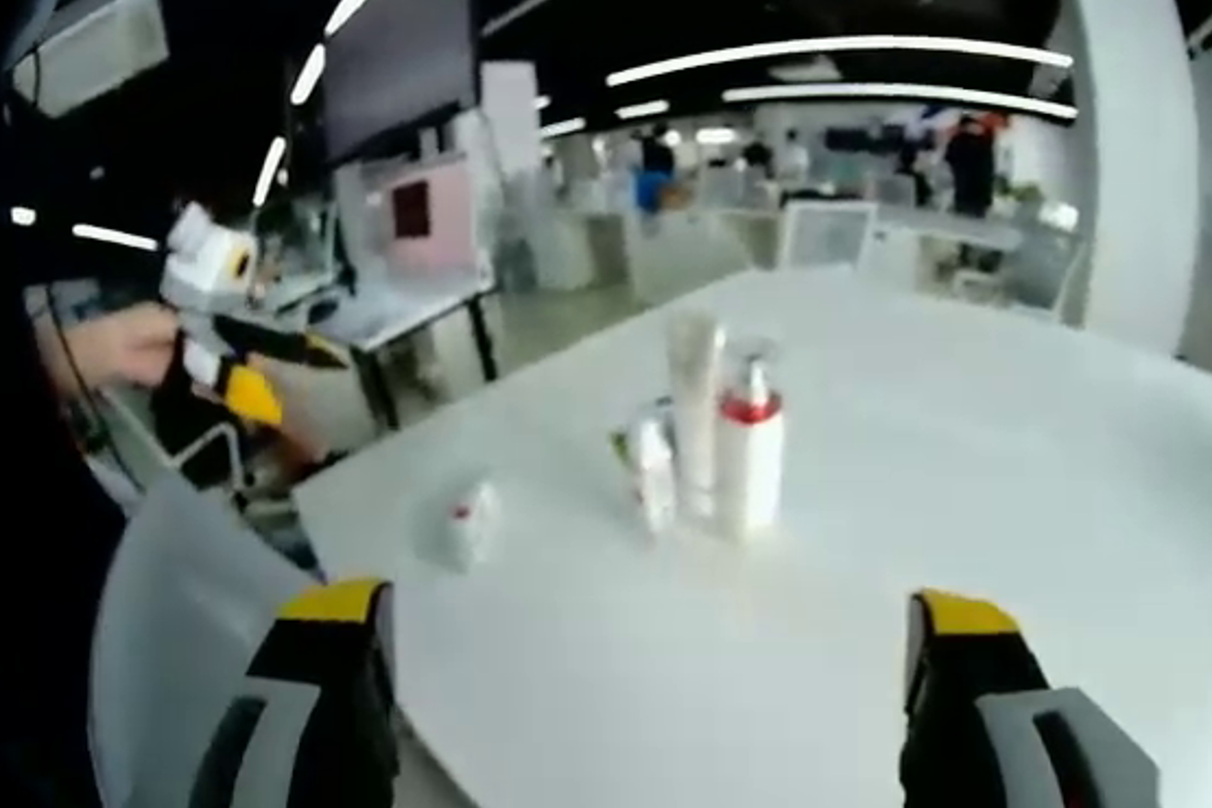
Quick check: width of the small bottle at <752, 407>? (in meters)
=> 0.050 meters
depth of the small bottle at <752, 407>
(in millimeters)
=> 319 millimeters
